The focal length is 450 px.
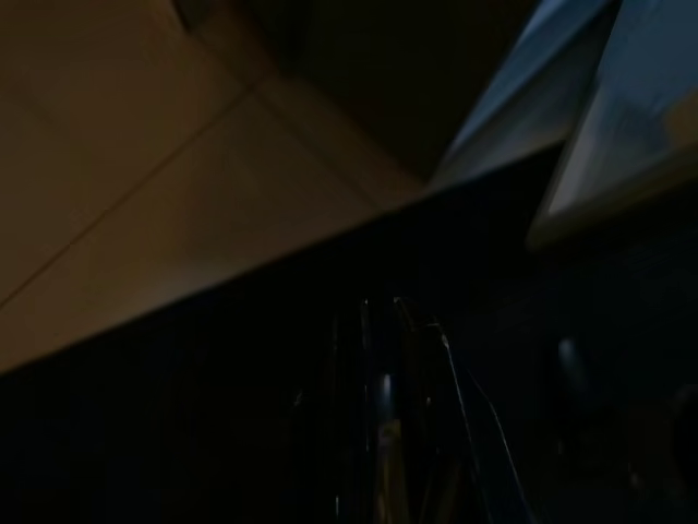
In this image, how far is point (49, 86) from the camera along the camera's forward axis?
786 millimetres

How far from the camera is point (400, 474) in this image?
67 mm

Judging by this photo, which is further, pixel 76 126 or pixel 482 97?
pixel 76 126

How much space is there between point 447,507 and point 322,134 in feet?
2.575

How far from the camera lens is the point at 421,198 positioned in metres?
0.756

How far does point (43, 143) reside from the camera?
76.9cm

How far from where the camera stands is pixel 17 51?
0.796 metres

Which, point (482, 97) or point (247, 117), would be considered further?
point (247, 117)

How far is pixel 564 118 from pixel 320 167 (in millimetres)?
464

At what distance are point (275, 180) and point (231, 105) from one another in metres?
0.166

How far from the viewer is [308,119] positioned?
79.8 centimetres

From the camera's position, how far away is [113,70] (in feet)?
2.601

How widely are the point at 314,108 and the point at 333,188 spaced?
0.517ft

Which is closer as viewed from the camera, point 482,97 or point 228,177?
point 482,97

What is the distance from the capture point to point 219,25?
81.1cm

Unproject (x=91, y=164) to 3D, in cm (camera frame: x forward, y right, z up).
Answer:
(76.4, -46.6, 18.0)

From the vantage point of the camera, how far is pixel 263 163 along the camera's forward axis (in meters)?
0.779

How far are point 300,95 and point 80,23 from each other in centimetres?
44.3

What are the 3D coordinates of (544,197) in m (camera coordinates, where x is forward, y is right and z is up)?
(0.729, 0.321, 0.115)

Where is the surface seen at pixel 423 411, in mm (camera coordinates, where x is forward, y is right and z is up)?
(69, 11, -23)

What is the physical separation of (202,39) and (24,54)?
0.329 m
